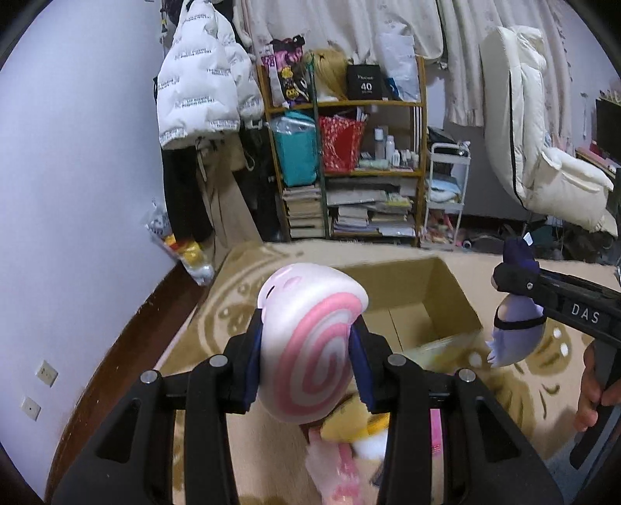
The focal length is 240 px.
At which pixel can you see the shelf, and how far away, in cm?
(421,155), 92.1 cm

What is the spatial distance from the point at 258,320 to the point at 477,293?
1.571ft

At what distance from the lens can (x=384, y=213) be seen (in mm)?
1155

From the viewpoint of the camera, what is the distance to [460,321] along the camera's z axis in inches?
10.63

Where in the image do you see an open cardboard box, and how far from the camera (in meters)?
(427,295), 0.374 meters

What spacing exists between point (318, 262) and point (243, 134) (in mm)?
843

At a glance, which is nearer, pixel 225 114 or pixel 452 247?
pixel 225 114

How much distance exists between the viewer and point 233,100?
671 mm

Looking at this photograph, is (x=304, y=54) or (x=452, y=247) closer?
(x=304, y=54)

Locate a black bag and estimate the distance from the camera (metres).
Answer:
[365, 82], 0.785 metres

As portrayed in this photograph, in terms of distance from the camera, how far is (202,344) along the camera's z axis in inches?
15.61

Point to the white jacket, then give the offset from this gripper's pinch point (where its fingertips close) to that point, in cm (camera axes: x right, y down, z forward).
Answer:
(202, 82), offset (-34.6, -60.1, 45.5)

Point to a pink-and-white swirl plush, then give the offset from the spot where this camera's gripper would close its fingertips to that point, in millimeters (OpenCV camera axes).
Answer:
(311, 342), offset (2, 2, -37)

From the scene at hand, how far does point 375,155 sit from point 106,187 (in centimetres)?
125.5

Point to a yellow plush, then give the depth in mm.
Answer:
(349, 425), 203 mm

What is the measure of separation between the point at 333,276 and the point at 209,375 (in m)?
0.068

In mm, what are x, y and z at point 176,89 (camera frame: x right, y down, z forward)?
(-429, -540, 562)

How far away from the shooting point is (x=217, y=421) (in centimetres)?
4.8

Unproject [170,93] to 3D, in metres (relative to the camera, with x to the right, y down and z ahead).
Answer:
(-0.451, -0.528, 0.563)

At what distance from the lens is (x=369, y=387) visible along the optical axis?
69mm

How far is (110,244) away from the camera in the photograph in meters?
0.790

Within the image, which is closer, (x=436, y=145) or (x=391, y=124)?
(x=436, y=145)

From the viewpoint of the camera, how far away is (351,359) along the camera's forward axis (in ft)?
0.327
